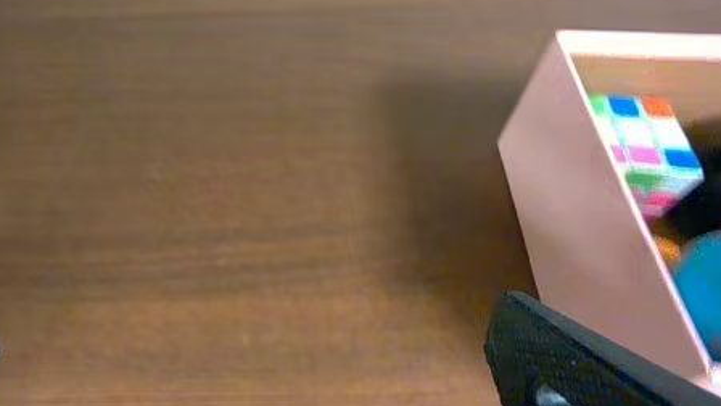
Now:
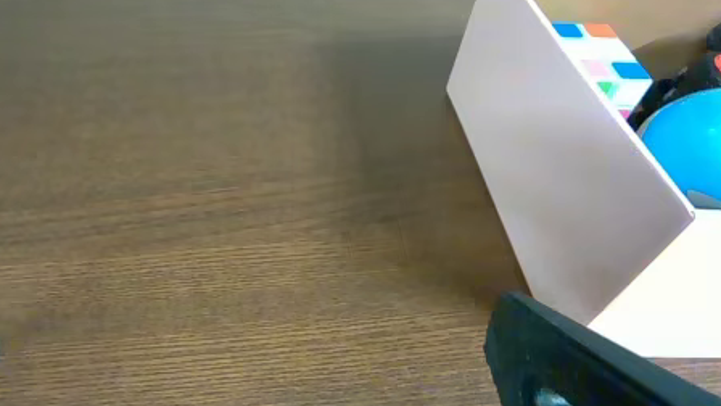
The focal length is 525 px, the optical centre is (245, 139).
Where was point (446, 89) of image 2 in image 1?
[497, 143]
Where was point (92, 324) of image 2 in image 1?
[169, 366]
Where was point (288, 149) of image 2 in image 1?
[343, 200]
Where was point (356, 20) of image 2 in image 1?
[413, 56]
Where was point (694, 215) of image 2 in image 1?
[710, 366]
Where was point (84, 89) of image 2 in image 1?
[154, 124]
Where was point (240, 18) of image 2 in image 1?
[300, 50]
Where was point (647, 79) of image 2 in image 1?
[698, 169]
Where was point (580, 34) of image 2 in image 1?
[636, 112]
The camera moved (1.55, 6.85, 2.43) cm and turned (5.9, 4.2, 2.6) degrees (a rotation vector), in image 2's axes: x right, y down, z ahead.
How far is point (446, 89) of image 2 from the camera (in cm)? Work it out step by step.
Match in image 1: (497, 143)
Lens distortion: small
With the camera's turn undone = (497, 143) rotated by (-5.9, -4.2, -2.6) degrees = (453, 186)
Disparity in y = 186 − 89 = 97 px
Pixels from centre = 186 − 139 = 47 px
Depth = (focal length × move down − pixels from centre × move ahead) ÷ disparity = (525 × 6.85 − 47 × 2.43) ÷ 97 = (3596.25 − 114.21) ÷ 97 = 3482.04 ÷ 97 = 35.9 cm
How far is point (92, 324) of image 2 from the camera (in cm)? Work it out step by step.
Match in image 1: (169, 366)
Lens distortion: small
With the camera's turn undone = (169, 366) rotated by (-5.9, -4.2, -2.6) degrees = (136, 441)
Disparity in y = 441 − 324 = 117 px
Pixels from centre = 441 − 139 = 302 px
Depth = (focal length × move down − pixels from centre × move ahead) ÷ disparity = (525 × 6.85 − 302 × 2.43) ÷ 117 = (3596.25 − 733.86) ÷ 117 = 2862.39 ÷ 117 = 24.5 cm
